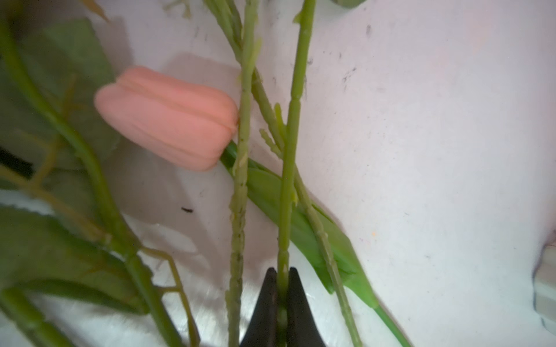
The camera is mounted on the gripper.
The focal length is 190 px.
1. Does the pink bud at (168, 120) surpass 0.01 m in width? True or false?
True
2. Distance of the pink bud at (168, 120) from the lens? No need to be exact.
Estimated at 0.07 m.
